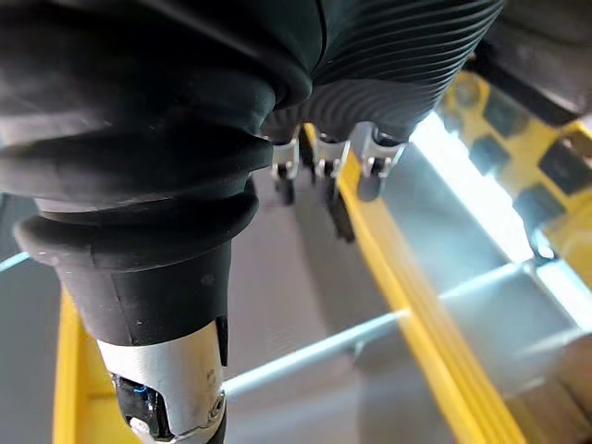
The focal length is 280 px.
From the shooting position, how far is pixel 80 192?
46mm

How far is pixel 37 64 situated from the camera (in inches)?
1.49

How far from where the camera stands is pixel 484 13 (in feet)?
0.23

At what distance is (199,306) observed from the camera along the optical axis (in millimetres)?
70

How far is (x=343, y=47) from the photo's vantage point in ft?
0.24

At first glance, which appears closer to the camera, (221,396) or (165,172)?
(165,172)

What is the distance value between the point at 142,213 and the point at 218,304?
33 millimetres

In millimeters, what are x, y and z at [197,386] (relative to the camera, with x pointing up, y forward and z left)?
(-42, 77, 25)

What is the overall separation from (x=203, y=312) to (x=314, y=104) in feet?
0.26

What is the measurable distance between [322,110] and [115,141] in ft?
0.25

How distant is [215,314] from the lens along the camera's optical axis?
0.07 meters

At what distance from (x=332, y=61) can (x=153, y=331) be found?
86 millimetres

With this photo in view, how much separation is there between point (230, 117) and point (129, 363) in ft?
0.21

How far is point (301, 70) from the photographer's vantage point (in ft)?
0.20

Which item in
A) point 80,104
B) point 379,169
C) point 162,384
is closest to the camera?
point 80,104

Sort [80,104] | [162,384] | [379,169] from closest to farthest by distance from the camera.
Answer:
1. [80,104]
2. [162,384]
3. [379,169]

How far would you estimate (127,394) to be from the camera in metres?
0.07

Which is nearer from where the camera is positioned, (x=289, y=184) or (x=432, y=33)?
(x=432, y=33)

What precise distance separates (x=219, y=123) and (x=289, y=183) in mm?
110

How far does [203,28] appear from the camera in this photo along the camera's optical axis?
0.143 feet

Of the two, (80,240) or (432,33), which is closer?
(80,240)

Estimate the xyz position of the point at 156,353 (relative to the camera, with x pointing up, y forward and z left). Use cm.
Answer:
(-3.0, 7.0, 3.3)

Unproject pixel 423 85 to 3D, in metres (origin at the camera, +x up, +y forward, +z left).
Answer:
(0.049, 0.092, -0.045)
